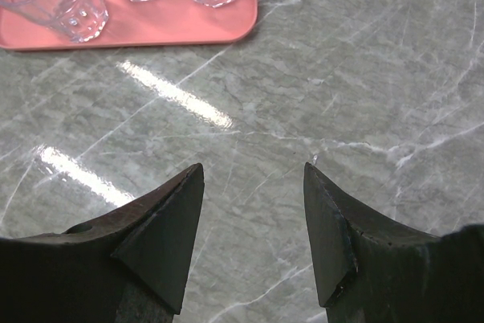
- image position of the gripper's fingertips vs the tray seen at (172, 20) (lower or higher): lower
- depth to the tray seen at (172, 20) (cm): 35.6
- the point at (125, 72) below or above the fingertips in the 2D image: above
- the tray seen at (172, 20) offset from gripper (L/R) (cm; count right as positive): -10.0
